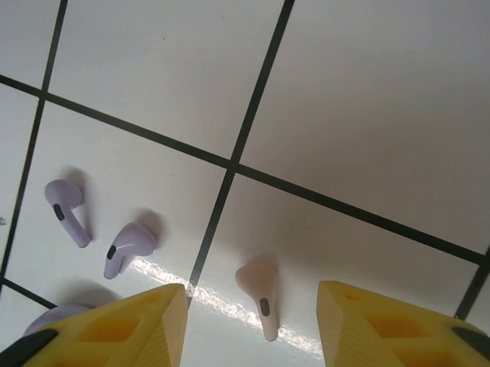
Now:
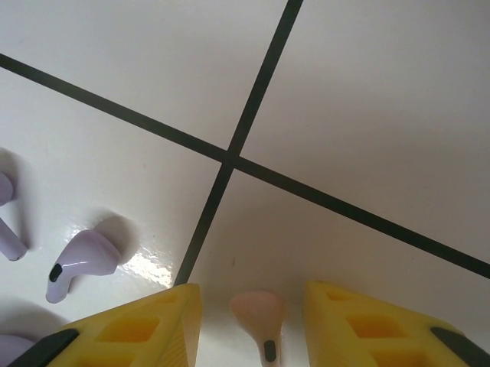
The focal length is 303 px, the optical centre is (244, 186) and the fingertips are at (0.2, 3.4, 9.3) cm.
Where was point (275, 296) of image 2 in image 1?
[269, 267]
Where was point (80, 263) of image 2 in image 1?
[128, 245]
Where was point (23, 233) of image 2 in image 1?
[88, 228]
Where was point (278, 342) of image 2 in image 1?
[271, 300]
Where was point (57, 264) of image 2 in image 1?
[112, 246]
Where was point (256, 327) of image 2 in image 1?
[254, 289]
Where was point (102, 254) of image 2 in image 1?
[144, 239]
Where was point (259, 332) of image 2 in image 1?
[256, 293]
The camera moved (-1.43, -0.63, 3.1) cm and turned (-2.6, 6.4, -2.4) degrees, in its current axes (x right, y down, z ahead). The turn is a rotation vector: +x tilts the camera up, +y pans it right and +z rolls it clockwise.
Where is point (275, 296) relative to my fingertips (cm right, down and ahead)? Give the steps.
Match in image 1: (269, 267)
Lens distortion: small
Corrected for the turn = (269, 267) rotated by (2.6, -6.4, 2.4) degrees = (232, 253)
Disparity in x = 232 - 275 = -43 px
Pixels from centre = 232 - 244 = -12 px
Depth = (focal length * move right - pixels from centre * move ahead) / disparity = (303 * (-1.43) - (-12) * 3.1) / (-43) = (-433.29 - (-37.2)) / (-43) = -396.09 / (-43) = 9.2 cm
Right of the camera = (x - centre x) * depth / focal length = (275 - 244) * 9.2 / 303 = 0.9 cm
Down from the camera = (y - centre y) * depth / focal length = (296 - 186) * 9.2 / 303 = 3.3 cm
Offset = (right, down, depth) - fingertips = (0.9, 3.3, 9.2) - (0.2, 3.4, 9.3) = (0.7, -0.1, -0.1) cm
Would closing now pinch that exact spot? yes
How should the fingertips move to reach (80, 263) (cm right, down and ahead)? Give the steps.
Match in image 1: (128, 245)
Lens distortion: small
Corrected for the turn = (128, 245) rotated by (2.6, -6.4, 2.4) degrees = (86, 228)
Disparity in y = 228 - 263 = -35 px
Pixels from centre = 228 - 186 = 42 px
Depth = (focal length * move down - pixels from centre * move ahead) / disparity = (303 * (-0.63) - 42 * 3.1) / (-35) = (-190.89 - 130.2) / (-35) = -321.09 / (-35) = 9.2 cm
Right of the camera = (x - centre x) * depth / focal length = (80 - 244) * 9.2 / 303 = -5.0 cm
Down from the camera = (y - centre y) * depth / focal length = (263 - 186) * 9.2 / 303 = 2.3 cm
Offset = (right, down, depth) - fingertips = (-5.0, 2.3, 9.2) - (0.2, 3.4, 9.3) = (-5.2, -1.1, -0.1) cm
Would closing now pinch that exact spot? no
